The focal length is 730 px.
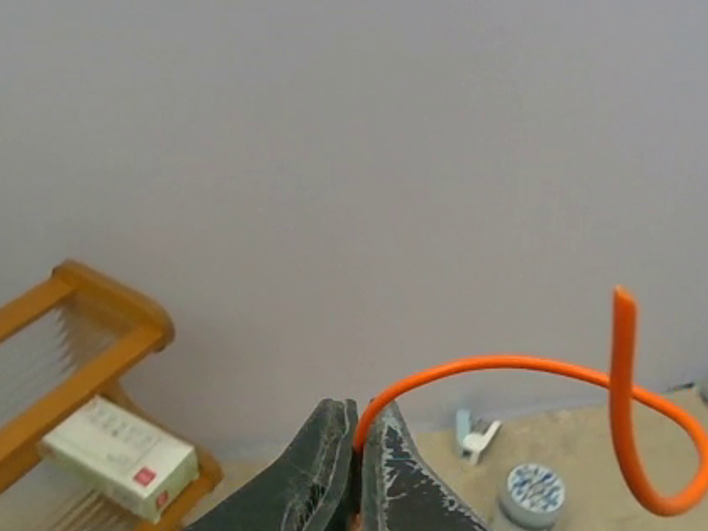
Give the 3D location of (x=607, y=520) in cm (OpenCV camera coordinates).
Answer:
(27.8, 27.8, 76.7)

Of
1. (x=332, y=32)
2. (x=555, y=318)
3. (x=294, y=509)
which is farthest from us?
(x=555, y=318)

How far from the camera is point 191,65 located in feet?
1.71

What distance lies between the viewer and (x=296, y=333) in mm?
710

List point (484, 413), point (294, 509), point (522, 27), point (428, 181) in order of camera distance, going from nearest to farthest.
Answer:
1. point (294, 509)
2. point (522, 27)
3. point (428, 181)
4. point (484, 413)

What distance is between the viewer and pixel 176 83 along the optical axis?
0.53 meters

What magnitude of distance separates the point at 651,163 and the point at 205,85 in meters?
0.43

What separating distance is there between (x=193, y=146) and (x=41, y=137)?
10.4 centimetres

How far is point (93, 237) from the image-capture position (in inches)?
23.14

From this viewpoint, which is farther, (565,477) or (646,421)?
(646,421)

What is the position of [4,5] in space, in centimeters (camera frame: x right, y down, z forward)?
(-21.7, -16.1, 47.1)

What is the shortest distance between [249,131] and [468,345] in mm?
358

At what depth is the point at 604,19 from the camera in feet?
1.90

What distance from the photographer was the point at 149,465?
546 mm

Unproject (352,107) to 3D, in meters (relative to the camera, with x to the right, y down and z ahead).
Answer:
(0.000, -0.122, 0.572)

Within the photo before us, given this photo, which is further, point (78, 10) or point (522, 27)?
point (522, 27)

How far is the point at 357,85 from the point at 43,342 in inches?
12.22

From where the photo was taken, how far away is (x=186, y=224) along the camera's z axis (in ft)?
1.97

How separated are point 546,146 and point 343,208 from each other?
0.19m

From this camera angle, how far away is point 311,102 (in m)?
0.56

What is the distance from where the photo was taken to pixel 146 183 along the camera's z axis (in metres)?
0.57

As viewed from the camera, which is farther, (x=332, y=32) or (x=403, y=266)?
(x=403, y=266)

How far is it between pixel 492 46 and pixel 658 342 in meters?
0.49
